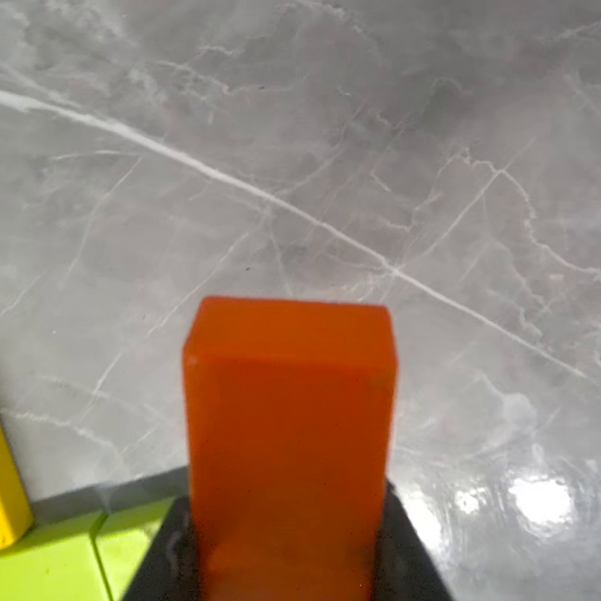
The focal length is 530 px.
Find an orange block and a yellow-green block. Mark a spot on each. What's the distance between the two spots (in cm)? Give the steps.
Orange block: at (290, 369), depth ≈ 7.0 cm
Yellow-green block: at (32, 587), depth ≈ 20.2 cm
Gap across the image ≈ 14.3 cm
Depth gap = 20.2 − 7.0 = 13.2 cm
Total distance = √(gap across the image² + depth gap²) = √(14.3² + 13.2²) = 19.5 cm
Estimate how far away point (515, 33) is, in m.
0.187
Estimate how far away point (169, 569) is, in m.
0.074
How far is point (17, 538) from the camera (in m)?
0.205
